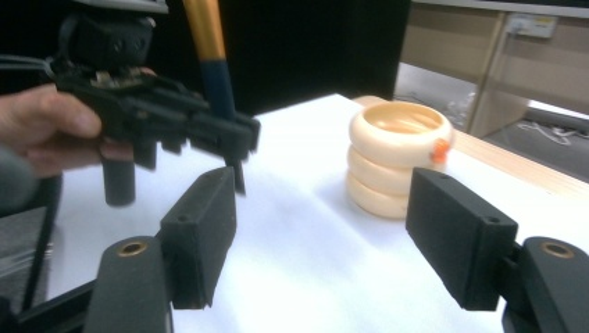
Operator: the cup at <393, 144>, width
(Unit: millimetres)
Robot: The cup at <393, 144>: about 92 millimetres.
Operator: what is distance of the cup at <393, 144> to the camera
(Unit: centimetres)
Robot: It's 27.5 centimetres away.
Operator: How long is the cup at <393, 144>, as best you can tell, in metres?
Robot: around 0.131 metres
